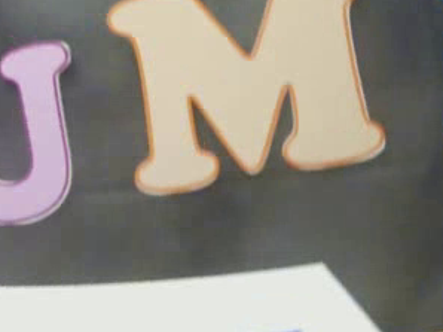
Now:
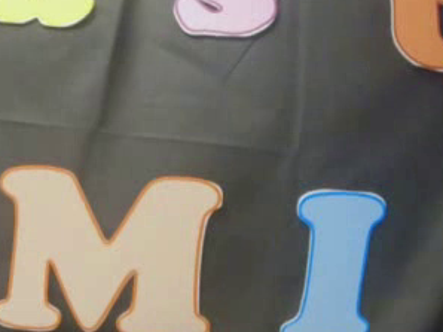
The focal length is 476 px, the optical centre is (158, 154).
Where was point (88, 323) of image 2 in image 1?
[251, 161]
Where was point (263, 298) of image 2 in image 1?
[428, 89]
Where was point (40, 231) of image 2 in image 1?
[170, 64]
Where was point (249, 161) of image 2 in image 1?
out of view
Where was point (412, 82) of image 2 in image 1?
out of view
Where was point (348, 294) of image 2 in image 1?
out of view
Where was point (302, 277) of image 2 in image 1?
out of view
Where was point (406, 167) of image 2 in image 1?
out of view
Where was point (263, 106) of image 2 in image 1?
out of view
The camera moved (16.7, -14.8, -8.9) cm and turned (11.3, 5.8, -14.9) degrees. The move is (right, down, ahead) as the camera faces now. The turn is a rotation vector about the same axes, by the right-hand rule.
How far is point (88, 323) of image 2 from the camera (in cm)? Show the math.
Same point in image 1: (251, 161)
Lens distortion: too large to triangulate
Depth by eye ≈ 76.8 cm
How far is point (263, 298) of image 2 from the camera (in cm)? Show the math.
Same point in image 1: (428, 89)
Lens distortion: too large to triangulate
Depth by eye ≈ 76.6 cm
